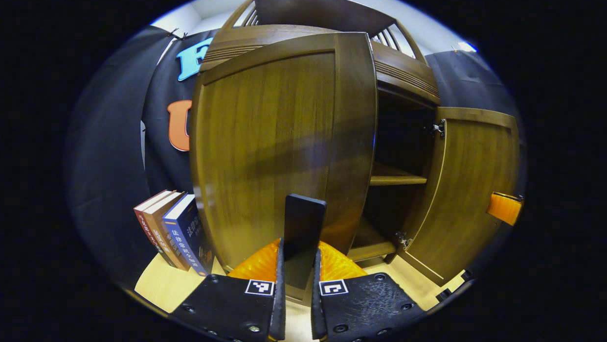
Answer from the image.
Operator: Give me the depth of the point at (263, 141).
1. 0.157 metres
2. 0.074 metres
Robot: 1.
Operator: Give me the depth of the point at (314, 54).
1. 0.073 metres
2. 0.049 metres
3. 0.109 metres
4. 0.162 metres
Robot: 3.
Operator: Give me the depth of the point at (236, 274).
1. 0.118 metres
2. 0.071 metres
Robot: 2.
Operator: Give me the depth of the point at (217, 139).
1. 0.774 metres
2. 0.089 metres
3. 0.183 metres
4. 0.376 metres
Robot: 3.
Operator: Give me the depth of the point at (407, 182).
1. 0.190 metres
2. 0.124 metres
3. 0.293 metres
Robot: 3.
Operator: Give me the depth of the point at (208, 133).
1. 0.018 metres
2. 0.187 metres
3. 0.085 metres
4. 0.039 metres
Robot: 2.
